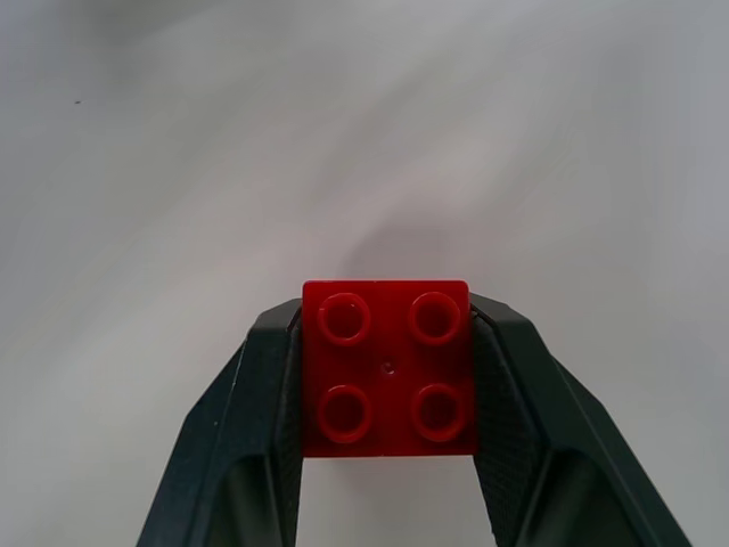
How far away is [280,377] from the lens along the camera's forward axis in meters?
0.066

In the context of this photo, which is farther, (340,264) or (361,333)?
(340,264)

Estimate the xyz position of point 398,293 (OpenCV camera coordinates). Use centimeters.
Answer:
(0.7, 0.4, 8.3)

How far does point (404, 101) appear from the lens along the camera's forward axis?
0.476ft

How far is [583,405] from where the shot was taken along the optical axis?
62mm

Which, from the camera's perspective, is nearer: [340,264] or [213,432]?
[213,432]

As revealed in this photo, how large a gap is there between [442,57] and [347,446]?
0.128 m

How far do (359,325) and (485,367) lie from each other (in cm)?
2.3

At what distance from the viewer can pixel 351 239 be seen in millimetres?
131

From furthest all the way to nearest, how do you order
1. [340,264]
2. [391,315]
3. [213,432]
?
1. [340,264]
2. [391,315]
3. [213,432]

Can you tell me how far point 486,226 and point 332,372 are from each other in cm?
7.1

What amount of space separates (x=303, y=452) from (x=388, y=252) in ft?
0.213

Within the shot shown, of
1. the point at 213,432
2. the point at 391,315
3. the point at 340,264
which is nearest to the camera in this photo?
the point at 213,432

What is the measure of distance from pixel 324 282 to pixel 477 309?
0.094ft

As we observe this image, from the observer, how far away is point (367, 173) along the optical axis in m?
0.138

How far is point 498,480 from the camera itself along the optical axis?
6.9cm

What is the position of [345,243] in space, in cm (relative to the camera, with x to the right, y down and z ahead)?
(-0.4, -0.8, 13.1)

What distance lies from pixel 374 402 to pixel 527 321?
1.17 inches

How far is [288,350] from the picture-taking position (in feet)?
0.231

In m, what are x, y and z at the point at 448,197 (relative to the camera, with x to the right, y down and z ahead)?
(0.026, -0.022, 0.134)

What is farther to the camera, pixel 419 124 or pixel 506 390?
pixel 419 124

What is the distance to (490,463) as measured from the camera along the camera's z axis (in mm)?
73

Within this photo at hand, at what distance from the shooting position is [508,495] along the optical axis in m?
0.066
